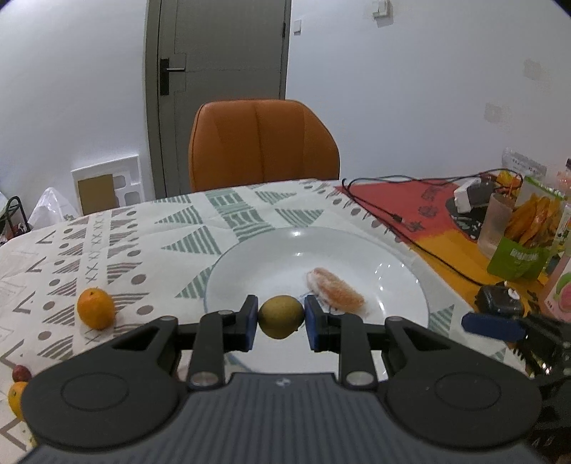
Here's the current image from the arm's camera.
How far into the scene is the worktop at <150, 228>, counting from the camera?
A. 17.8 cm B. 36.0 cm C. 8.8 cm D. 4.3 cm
B.
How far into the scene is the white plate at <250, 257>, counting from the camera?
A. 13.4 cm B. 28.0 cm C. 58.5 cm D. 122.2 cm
B.
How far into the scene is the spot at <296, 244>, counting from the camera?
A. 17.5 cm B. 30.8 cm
B.
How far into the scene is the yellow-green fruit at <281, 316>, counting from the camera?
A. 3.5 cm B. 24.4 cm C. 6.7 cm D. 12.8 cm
D.
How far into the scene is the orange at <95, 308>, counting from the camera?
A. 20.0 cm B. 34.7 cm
A.
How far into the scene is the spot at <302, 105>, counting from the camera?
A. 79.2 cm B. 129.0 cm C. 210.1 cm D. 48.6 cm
A.
